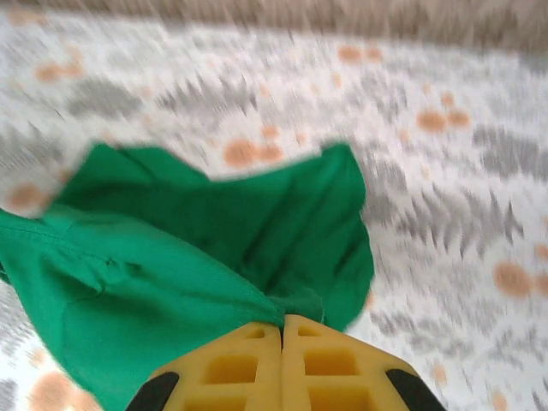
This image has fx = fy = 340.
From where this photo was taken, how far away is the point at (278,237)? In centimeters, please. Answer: Depth: 38.0 centimeters.
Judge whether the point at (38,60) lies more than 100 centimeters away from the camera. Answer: No
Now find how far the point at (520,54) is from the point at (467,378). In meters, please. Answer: That's roughly 0.525 meters.
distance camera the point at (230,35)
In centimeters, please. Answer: Maybe 58.3 centimeters.
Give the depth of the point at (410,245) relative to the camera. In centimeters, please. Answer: 39.7 centimeters or so.
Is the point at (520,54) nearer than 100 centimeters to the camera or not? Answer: Yes
